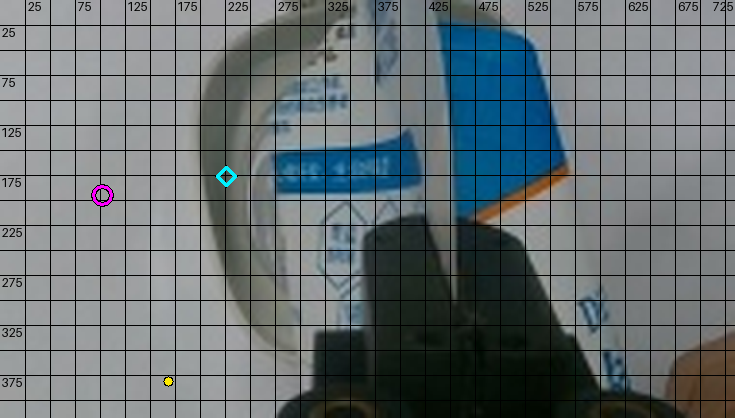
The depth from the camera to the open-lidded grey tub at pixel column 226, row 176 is 18.2 centimeters.
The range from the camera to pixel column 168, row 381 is 26.6 centimeters.
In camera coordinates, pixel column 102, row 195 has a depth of 27.4 centimeters.
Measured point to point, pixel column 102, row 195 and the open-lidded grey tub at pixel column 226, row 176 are 10.7 centimeters apart.
